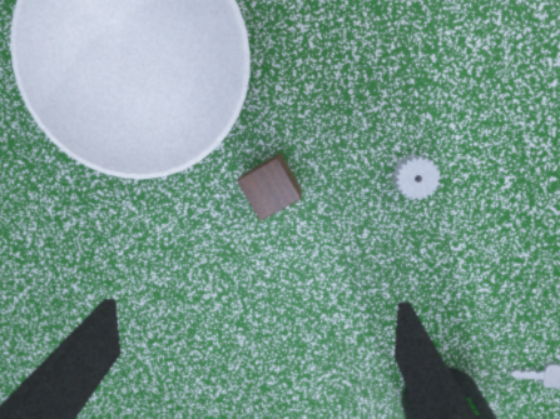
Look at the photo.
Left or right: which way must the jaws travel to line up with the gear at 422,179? right
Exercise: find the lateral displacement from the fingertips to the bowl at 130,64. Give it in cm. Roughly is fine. 11 cm to the left
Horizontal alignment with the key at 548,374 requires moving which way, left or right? right
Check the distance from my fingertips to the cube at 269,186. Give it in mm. 172 mm
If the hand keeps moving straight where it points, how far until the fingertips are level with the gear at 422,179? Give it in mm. 185 mm
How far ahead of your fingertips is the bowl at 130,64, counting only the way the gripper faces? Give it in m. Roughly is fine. 0.21 m
